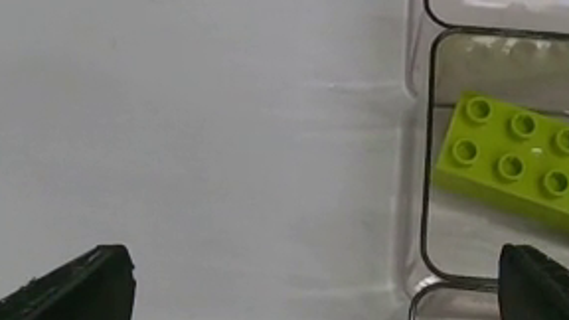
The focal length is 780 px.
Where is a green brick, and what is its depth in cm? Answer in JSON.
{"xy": [528, 164], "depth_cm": 26.0}
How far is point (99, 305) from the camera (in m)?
0.13
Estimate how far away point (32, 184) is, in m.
0.28
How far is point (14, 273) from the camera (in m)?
0.27
